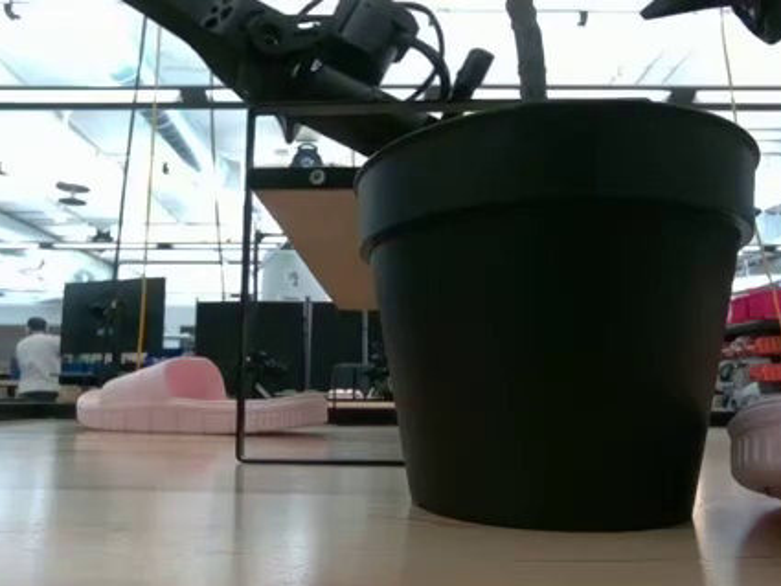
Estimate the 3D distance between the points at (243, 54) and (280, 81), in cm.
3.4
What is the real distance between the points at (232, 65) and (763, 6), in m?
0.443
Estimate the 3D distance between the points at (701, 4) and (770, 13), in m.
0.057
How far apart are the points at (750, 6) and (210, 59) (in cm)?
43.3
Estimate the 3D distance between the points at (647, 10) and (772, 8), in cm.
9.3
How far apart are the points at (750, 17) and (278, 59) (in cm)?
40.6
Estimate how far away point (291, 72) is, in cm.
49.2
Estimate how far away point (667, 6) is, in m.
0.480
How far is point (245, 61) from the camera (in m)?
0.476
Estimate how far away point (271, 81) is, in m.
0.484
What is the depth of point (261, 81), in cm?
48.4
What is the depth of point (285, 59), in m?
0.484
